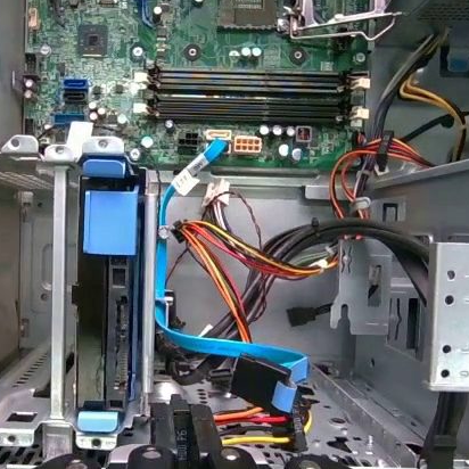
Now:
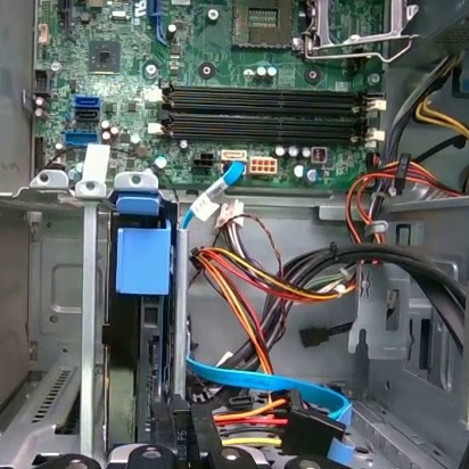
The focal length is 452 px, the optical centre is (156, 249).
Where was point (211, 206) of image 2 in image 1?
[192, 182]
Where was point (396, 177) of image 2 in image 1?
[378, 152]
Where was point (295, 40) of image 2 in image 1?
[280, 21]
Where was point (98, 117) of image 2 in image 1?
[86, 99]
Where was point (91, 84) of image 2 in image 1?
[80, 67]
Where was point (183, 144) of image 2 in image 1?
[169, 123]
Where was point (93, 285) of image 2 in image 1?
[63, 247]
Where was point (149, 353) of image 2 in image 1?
[117, 313]
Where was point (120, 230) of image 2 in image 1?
[87, 192]
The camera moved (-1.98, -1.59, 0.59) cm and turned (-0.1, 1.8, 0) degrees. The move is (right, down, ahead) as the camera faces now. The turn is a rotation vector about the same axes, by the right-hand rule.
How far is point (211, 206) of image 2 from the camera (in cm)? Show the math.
In image 1: (192, 182)
Lens distortion: small
Without the rotation = (192, 182) rotated by (0.1, -1.8, 0) degrees = (178, 181)
Parallax in x = 178 - 211 = -33 px
Pixels from centre = 178 - 156 = 22 px
Depth = (focal length * move right - pixels from centre * move ahead) / parallax = (452 * (-1.98) - 22 * 0.59) / (-33) = (-894.96 - 12.98) / (-33) = -907.94 / (-33) = 27.5 cm
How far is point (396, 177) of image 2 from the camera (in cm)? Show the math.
In image 1: (378, 152)
Lens distortion: small
Without the rotation = (378, 152) rotated by (0.1, -1.8, 0) degrees = (361, 153)
Parallax in x = 361 - 396 = -35 px
Pixels from centre = 361 - 156 = 205 px
Depth = (focal length * move right - pixels from centre * move ahead) / parallax = (452 * (-1.98) - 205 * 0.59) / (-35) = (-894.96 - 120.95) / (-35) = -1015.91 / (-35) = 29.0 cm
